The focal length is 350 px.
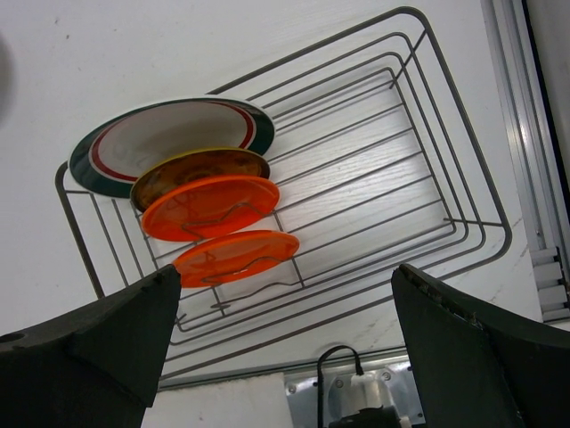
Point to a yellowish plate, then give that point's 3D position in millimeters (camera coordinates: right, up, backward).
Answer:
(200,168), at (-86, 47, -339)

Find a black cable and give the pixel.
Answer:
(321,383)

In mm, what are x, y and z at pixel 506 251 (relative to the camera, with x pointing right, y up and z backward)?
(261, -43, -417)

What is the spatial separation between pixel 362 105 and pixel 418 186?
120 mm

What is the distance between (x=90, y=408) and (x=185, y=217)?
0.306 m

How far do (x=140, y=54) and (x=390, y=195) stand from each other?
0.375m

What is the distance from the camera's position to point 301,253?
44.5cm

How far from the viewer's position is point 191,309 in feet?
1.529

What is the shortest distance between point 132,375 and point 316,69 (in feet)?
1.351

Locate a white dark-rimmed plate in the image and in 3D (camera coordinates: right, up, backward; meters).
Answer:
(169, 134), at (-0.111, 0.076, -0.324)

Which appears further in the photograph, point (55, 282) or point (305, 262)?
point (55, 282)

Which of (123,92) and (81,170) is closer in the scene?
(81,170)

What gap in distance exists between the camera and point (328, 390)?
0.426 metres

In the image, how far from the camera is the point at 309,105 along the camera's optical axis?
438mm

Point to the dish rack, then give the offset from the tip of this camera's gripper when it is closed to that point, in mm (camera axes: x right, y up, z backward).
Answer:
(428, 178), offset (171, 69, -275)

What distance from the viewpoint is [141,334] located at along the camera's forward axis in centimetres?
10.9

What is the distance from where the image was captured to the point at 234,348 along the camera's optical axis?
1.512 feet

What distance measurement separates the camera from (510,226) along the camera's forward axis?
41.5cm

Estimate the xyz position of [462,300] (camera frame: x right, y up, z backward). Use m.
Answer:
(0.049, -0.024, -0.099)

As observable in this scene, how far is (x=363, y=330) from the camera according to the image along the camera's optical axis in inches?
17.35

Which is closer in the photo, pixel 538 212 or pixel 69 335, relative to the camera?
pixel 69 335
